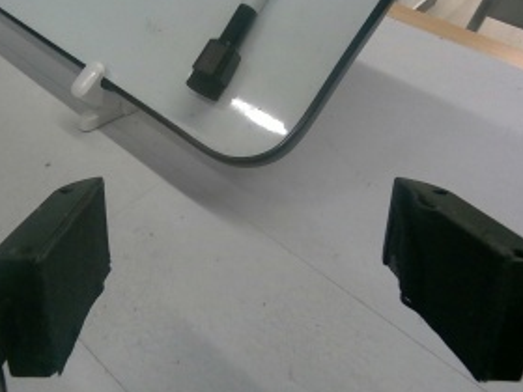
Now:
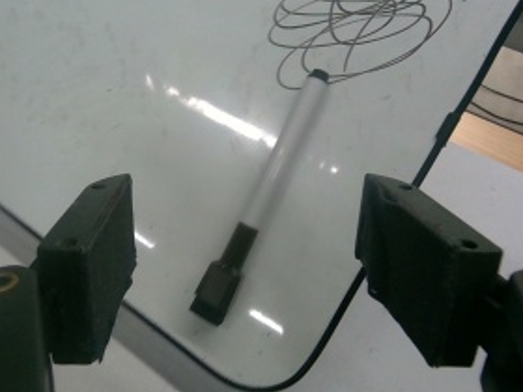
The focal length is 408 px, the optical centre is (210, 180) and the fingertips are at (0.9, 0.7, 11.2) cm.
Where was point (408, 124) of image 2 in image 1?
out of view
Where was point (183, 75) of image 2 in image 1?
out of view
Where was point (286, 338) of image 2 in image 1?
[275, 112]
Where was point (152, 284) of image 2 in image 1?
[157, 78]
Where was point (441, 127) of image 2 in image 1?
out of view
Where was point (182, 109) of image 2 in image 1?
out of view
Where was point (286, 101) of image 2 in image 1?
out of view
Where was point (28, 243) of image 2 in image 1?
[57, 65]
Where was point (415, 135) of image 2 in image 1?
out of view
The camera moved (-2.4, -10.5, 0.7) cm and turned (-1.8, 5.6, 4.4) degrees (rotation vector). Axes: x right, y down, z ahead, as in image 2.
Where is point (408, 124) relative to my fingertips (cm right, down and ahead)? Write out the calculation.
Same point in image 1: out of view, so can't triangulate
Estimated depth: about 17.2 cm
Right of the camera = (x - centre x) * depth / focal length = (408 - 210) * 17.2 / 408 = 8.3 cm
Down from the camera = (y - centre y) * depth / focal length = (124 - 180) * 17.2 / 408 = -2.4 cm
Offset = (right, down, depth) - fingertips = (8.3, -2.4, 17.2) - (0.9, 0.7, 11.2) = (7.4, -3.1, 6.0) cm
Is that point where the fingertips would close? no
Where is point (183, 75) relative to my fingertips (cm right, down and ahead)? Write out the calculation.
Same point in image 1: out of view, so can't triangulate
Estimated depth: about 20.5 cm
Right of the camera = (x - centre x) * depth / focal length = (183 - 210) * 20.5 / 408 = -1.4 cm
Down from the camera = (y - centre y) * depth / focal length = (75 - 180) * 20.5 / 408 = -5.3 cm
Offset = (right, down, depth) - fingertips = (-1.4, -5.3, 20.5) - (0.9, 0.7, 11.2) = (-2.3, -6.0, 9.3) cm
Is that point where the fingertips would close? no
